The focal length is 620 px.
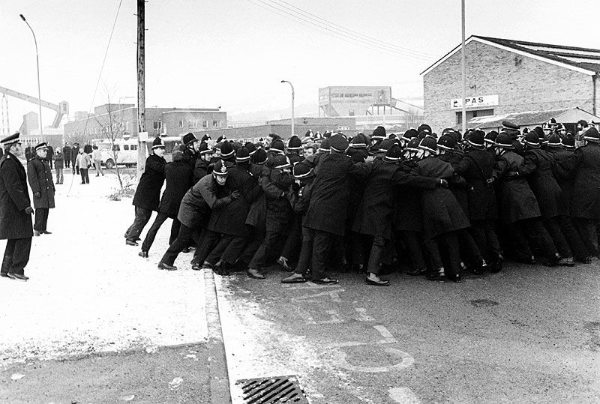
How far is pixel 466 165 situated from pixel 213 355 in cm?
478

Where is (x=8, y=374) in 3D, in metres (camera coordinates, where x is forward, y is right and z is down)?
(5.24, -2.47, 1.46)

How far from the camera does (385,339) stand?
606 centimetres

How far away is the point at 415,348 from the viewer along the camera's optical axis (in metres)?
5.79

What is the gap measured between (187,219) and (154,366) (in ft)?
12.0

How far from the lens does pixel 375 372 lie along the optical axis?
5258mm

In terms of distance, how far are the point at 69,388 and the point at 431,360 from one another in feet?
10.1

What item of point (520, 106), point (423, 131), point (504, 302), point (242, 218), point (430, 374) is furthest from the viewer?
point (520, 106)

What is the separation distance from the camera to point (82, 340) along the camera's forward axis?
5980mm

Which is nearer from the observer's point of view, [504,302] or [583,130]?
[504,302]

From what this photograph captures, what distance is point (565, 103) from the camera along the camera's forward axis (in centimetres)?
3341

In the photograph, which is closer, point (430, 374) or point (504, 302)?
point (430, 374)

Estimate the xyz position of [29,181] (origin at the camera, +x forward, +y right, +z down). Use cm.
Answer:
(1193, -522, -39)

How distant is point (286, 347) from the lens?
19.4ft

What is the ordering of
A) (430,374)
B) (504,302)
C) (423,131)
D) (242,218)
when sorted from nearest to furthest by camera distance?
1. (430,374)
2. (504,302)
3. (242,218)
4. (423,131)

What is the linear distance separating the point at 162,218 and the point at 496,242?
5106 mm

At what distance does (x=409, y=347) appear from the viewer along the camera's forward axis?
5836 millimetres

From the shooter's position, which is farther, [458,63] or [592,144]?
[458,63]

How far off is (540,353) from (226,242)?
4.70 m

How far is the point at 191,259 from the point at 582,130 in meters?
7.82

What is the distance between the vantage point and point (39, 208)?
12.2 meters

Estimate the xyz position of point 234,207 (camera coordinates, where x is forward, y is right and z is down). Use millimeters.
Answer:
(8812, -936, 75)

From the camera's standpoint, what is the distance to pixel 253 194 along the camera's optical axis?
28.9 ft
